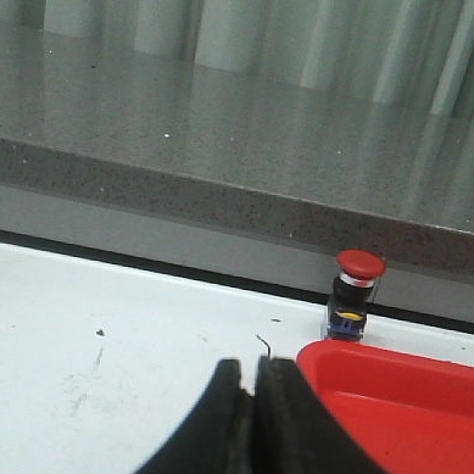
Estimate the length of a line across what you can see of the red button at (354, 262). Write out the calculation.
Actual span ≈ 3.7 cm
Endpoints: (337, 257), (383, 272)
Apparent span = √((383 − 337)² + (272 − 257)²) = 48 px
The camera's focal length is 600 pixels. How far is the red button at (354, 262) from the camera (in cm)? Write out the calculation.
Depth = focal length × actual span ÷ apparent span = 600 × 3.7 ÷ 48 = 46.2 cm
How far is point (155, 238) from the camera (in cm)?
54.3
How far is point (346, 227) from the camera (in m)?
0.519
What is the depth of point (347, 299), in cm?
47.0
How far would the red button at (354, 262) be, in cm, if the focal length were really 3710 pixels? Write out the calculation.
Depth = focal length × actual span ÷ apparent span = 3710 × 3.7 ÷ 48 = 286.0 cm
